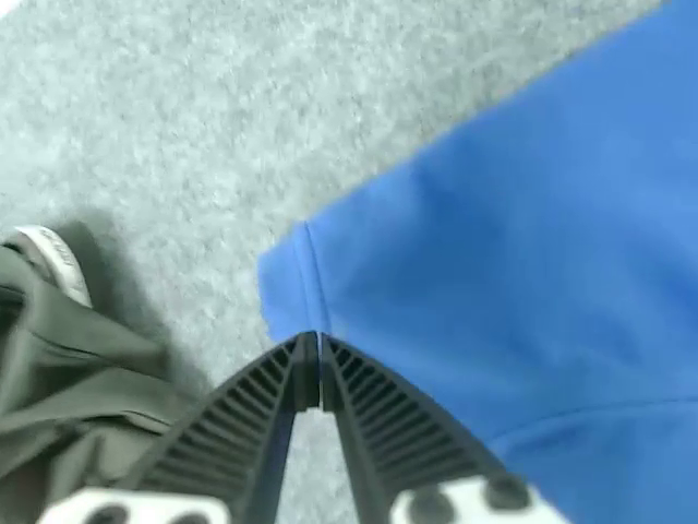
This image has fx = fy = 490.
Can you tell how far point x=233, y=466 is from the camera? No need to be exact. Roughly 8 centimeters from the viewpoint.
How far off is point x=116, y=259 from whoever took this picture? No need to be exact. 23 centimeters.
Which one is more distant from the lens: point x=61, y=167 or point x=671, y=210? Point x=61, y=167 is the more distant one.
Using depth, how far is point x=671, y=210 from point x=513, y=182? No need to be exact. Close to 5 centimeters.
Which one's further back, point x=132, y=406 or point x=513, y=182? Point x=132, y=406 is further.
Quick one: depth of point x=693, y=197? No need to be exact. Somewhere near 16 centimeters.
What is the true 3D distance from point x=233, y=466 to point x=116, y=259? No need to be exact. That's roughly 17 centimeters.
